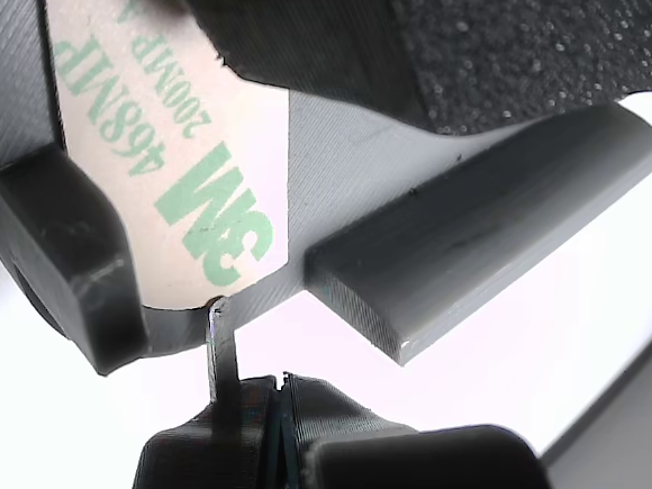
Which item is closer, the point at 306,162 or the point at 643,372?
the point at 306,162

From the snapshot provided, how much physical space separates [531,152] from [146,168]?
84mm

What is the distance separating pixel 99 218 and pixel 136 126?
0.019m

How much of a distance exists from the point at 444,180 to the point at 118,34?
76 millimetres

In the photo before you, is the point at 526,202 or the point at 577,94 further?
the point at 526,202

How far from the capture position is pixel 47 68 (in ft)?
0.236

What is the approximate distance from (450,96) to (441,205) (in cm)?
7.0

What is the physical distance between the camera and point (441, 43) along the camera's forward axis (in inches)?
2.22

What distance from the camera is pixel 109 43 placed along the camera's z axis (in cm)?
7.5

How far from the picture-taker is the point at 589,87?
0.210ft

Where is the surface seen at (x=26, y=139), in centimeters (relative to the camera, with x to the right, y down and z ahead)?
(-3.1, -1.1, 7.5)

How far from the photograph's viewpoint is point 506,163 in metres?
0.142

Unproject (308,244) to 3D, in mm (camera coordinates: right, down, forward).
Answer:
(-3, 0, 121)

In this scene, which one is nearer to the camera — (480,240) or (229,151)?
(229,151)

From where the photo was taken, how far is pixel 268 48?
65 mm

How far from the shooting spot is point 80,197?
0.069 metres

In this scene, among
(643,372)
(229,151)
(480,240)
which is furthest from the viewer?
(643,372)

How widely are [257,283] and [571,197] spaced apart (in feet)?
0.202

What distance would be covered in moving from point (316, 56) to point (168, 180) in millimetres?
35

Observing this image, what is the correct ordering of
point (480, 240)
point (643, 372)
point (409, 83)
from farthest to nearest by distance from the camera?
point (643, 372), point (480, 240), point (409, 83)

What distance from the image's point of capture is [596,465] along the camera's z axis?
2.347 feet

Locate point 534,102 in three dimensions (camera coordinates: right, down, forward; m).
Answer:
(0.018, -0.012, 0.065)

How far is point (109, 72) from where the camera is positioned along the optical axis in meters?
0.077
